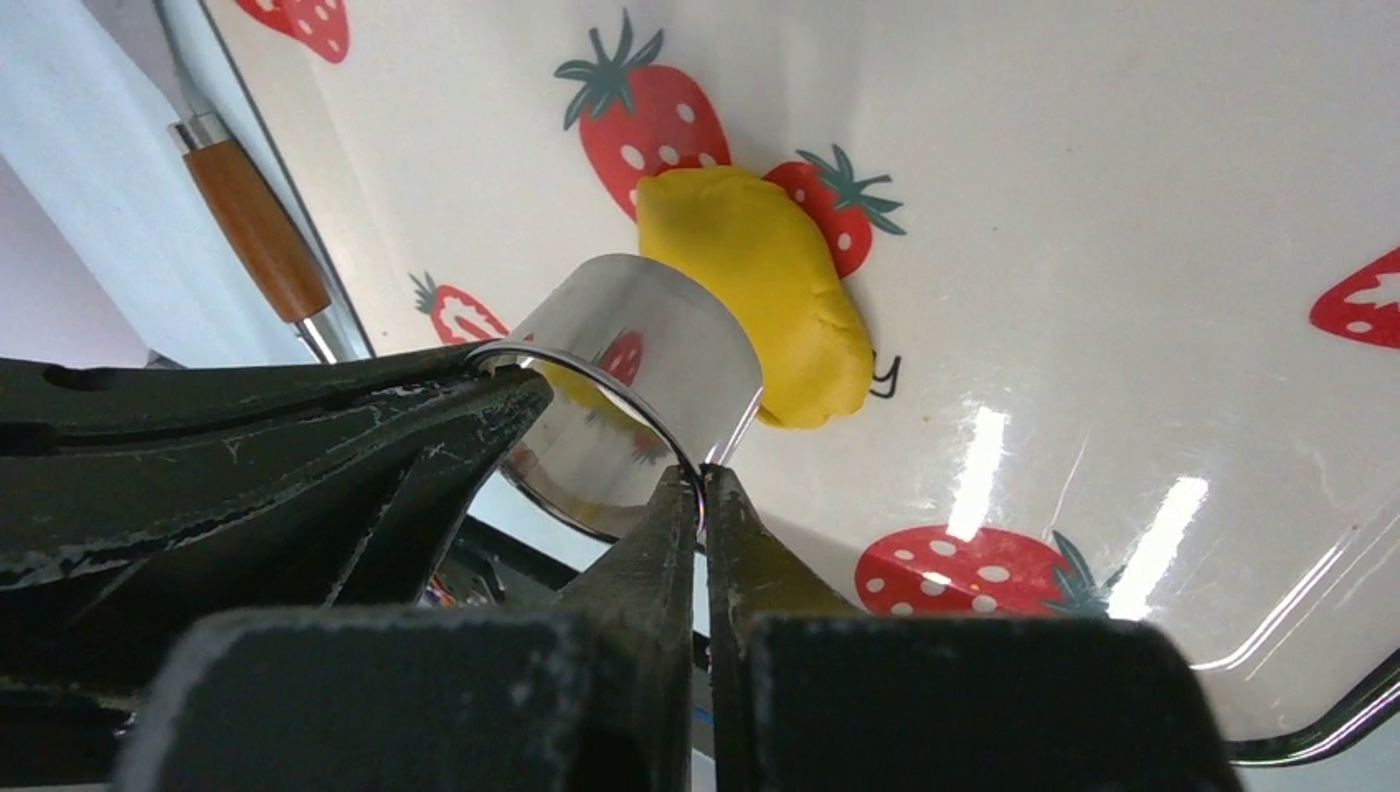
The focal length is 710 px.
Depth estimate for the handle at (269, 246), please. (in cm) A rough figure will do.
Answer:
approx. 30cm
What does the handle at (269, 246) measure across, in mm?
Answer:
approx. 26mm
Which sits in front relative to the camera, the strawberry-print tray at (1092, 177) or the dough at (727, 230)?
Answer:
the strawberry-print tray
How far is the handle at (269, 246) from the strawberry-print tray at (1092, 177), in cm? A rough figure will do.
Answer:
approx. 31cm
